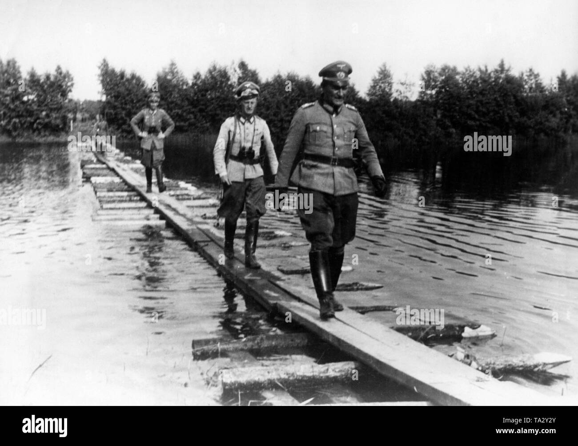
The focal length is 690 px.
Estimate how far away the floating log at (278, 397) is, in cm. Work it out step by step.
Opposite edges: (261, 392), (300, 405)
True span: about 28.0 cm
Span in pixels = sqrt((300 - 261)^2 + (405 - 392)^2) = 41 px
Distance from the camera = focal length * true span / span in pixels = 690 * 28.0 / 41 = 471.2 cm
